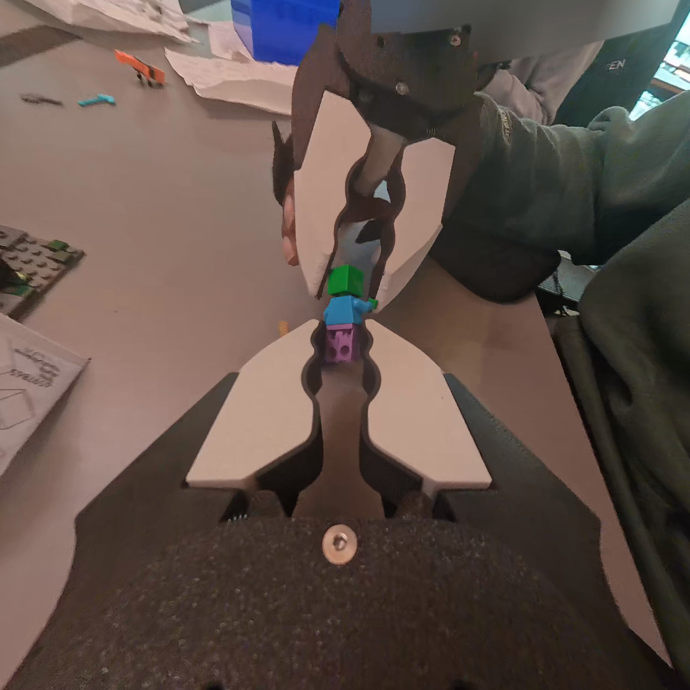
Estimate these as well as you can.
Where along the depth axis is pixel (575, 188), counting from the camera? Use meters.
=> Roughly 0.247 m
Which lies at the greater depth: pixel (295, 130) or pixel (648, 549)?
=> Pixel (648, 549)
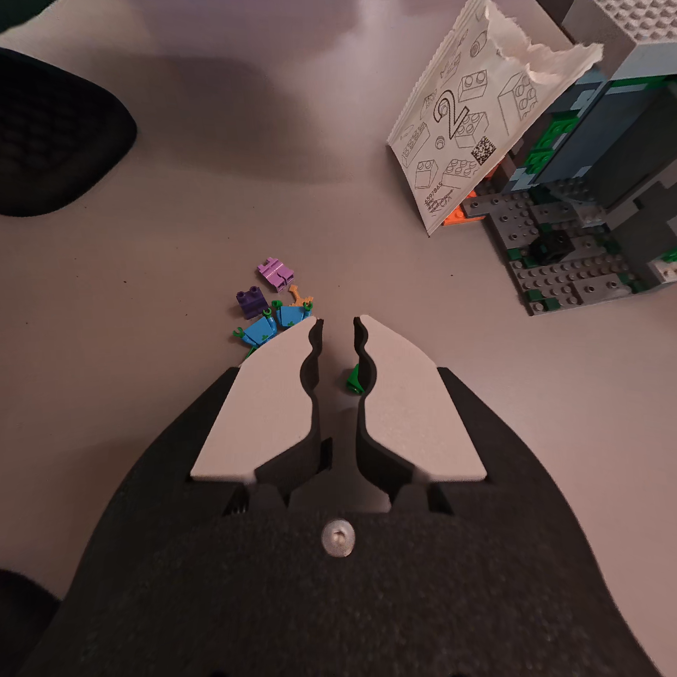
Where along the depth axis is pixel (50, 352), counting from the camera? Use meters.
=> Roughly 0.167 m
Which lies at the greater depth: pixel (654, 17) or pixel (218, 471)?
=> Pixel (654, 17)
